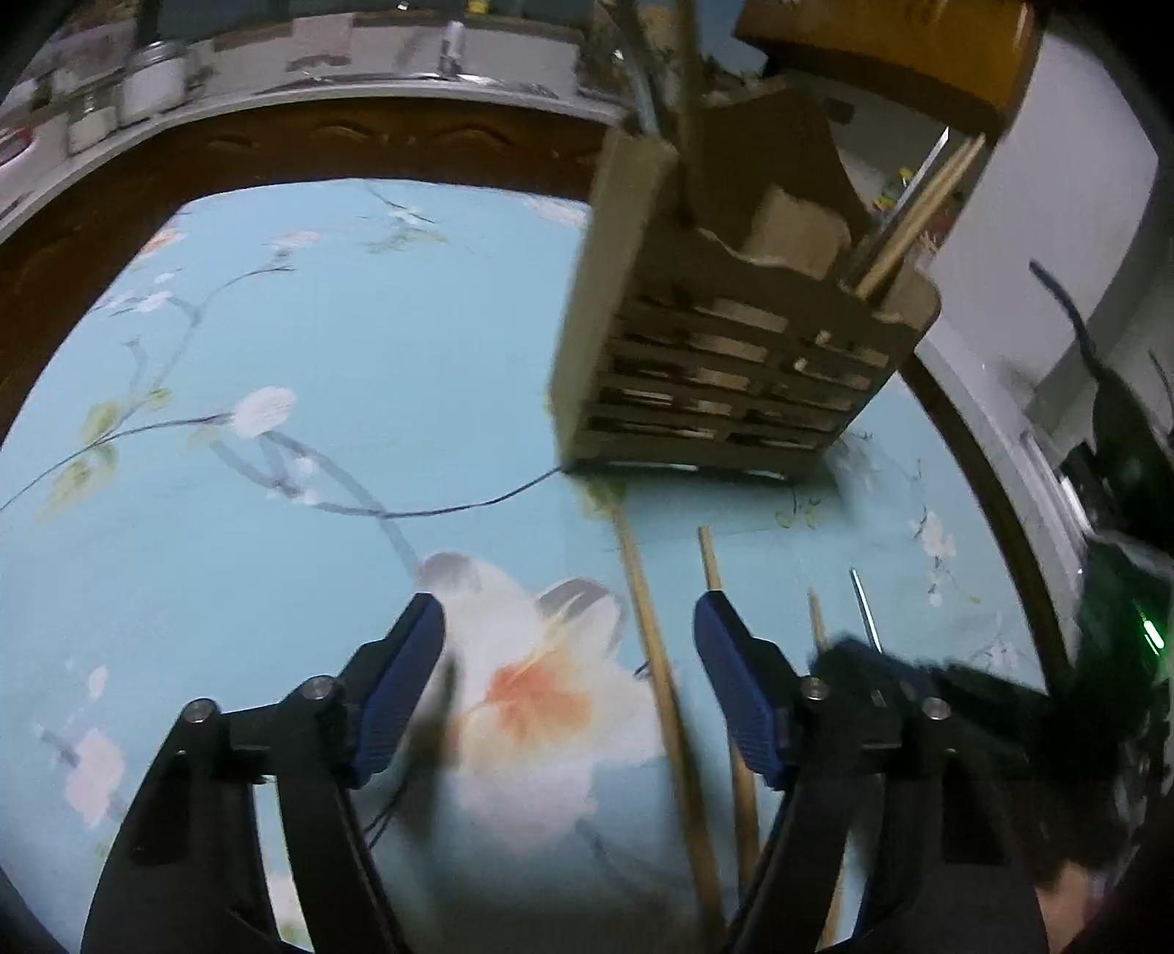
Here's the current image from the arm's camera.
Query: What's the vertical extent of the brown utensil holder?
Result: Approx. 12.9 cm
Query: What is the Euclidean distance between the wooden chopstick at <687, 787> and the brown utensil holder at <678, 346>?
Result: Approx. 15.6 cm
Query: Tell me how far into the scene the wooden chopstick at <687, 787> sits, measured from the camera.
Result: Approx. 12.9 cm
